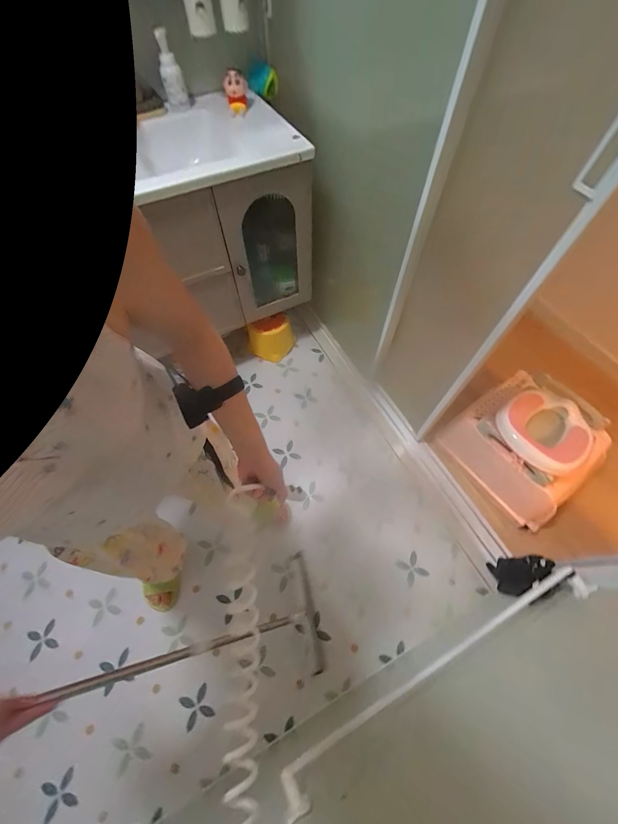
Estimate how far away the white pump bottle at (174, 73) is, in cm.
94.1
